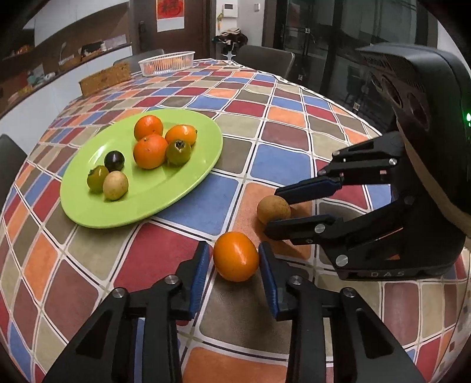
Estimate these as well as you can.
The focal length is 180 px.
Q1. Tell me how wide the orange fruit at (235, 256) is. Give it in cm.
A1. Looks like 3 cm.

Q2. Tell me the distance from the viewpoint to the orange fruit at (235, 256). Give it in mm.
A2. Approximately 106 mm.

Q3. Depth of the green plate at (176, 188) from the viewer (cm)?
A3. Depth: 15 cm.

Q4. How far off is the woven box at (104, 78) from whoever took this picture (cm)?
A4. Approximately 51 cm.

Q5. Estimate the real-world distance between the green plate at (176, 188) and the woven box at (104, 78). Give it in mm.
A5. That's roughly 827 mm.

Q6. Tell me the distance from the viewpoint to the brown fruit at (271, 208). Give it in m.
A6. Roughly 0.14 m.

